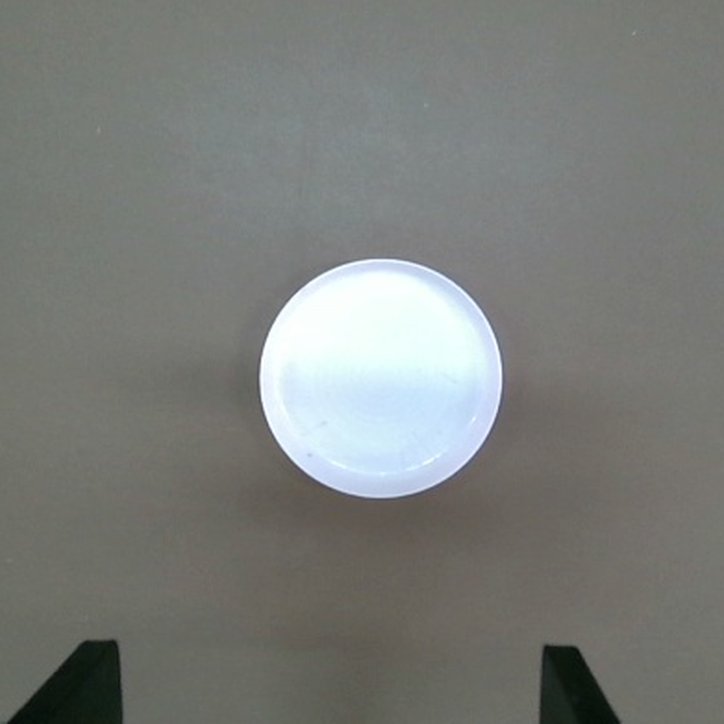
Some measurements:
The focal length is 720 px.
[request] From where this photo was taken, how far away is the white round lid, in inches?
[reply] 21.9 inches
